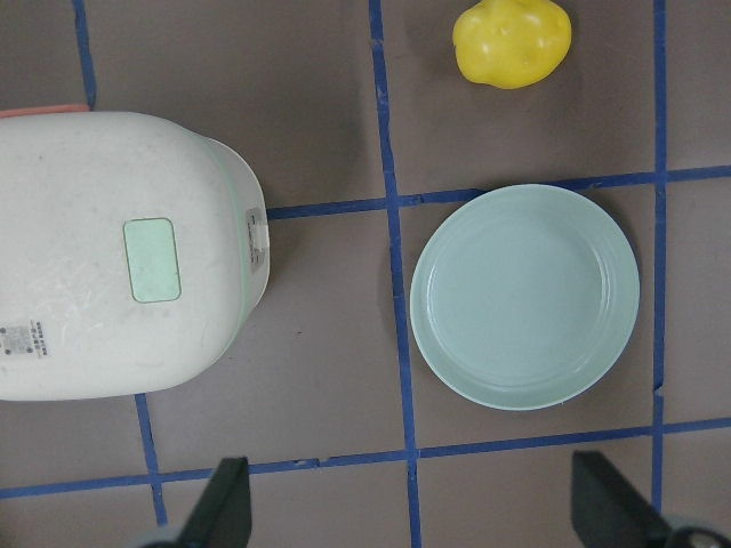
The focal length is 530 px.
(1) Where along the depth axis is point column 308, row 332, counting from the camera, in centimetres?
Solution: 48.6 centimetres.
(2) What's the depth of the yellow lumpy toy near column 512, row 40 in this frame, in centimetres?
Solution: 40.2 centimetres.
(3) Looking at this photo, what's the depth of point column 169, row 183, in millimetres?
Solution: 282 millimetres.
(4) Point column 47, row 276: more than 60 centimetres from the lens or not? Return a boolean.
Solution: False
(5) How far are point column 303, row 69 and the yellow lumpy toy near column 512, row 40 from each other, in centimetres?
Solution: 17.1 centimetres.
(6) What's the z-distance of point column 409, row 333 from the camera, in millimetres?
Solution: 489 millimetres.
